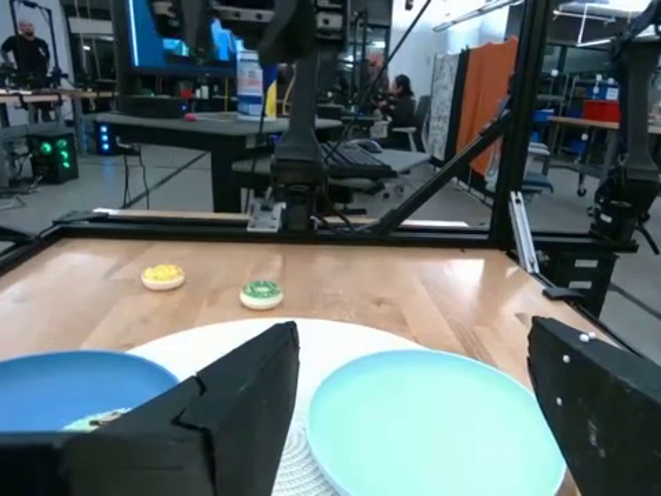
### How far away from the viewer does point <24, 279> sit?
About 60.3 cm.

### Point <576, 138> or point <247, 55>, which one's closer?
Point <247, 55>.

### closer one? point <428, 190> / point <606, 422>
Point <606, 422>.

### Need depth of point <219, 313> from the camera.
About 52.6 cm.

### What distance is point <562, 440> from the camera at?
About 8.5 cm.

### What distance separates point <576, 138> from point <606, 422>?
About 538.7 cm.

